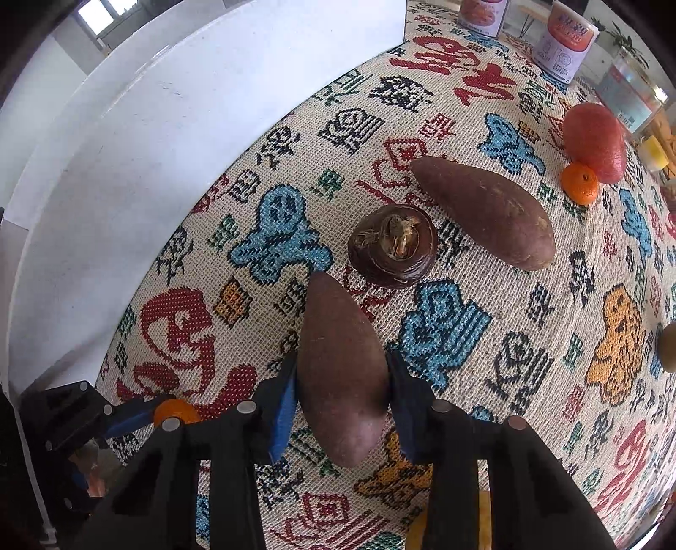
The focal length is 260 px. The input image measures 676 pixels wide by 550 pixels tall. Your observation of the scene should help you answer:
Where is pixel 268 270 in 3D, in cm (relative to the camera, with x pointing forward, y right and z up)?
(14.1, -4.1, 1.1)

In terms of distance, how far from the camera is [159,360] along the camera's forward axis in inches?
5.48

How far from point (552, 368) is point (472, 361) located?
61 millimetres

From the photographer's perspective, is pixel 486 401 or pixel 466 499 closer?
pixel 466 499

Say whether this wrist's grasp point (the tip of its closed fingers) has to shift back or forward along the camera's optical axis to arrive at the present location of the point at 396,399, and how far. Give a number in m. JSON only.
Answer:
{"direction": "back", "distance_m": 0.040}

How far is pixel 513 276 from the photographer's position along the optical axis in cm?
12.6

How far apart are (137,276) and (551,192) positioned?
12.21 inches

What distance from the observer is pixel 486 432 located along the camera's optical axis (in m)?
0.066

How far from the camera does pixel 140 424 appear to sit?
0.352ft

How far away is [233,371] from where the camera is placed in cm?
13.4

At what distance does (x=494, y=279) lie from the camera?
0.128 m

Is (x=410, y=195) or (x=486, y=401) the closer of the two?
(x=486, y=401)

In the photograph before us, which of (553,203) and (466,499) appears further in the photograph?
(553,203)

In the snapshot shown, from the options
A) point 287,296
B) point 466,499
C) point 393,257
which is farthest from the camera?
point 287,296

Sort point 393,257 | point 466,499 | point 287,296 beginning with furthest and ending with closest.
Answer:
point 287,296, point 393,257, point 466,499

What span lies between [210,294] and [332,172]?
0.104m

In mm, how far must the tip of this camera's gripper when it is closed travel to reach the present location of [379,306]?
34

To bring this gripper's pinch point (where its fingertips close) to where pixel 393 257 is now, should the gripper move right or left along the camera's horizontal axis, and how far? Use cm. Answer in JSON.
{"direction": "right", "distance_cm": 2.2}

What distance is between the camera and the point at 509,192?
9.9 cm

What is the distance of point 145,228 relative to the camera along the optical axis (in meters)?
0.145

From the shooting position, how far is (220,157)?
0.164 m

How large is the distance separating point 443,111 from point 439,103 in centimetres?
1.0

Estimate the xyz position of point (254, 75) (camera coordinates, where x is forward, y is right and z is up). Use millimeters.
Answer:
(127, -60, 151)

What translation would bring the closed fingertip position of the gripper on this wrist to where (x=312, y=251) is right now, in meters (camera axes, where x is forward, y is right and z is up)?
(0.011, -0.017, 0.058)

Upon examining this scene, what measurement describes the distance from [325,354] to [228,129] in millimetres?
169

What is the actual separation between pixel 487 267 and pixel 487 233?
0.083 feet

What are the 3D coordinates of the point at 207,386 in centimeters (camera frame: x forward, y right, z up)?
(13.4, -8.0, -5.6)
